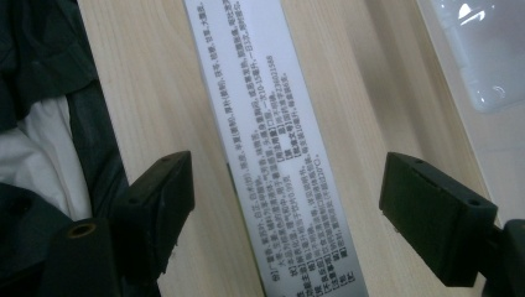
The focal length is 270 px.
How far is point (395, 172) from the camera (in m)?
0.093
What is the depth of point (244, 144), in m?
0.071
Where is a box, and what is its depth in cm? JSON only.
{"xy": [279, 149], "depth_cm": 7.2}
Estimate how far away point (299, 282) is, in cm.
7.0
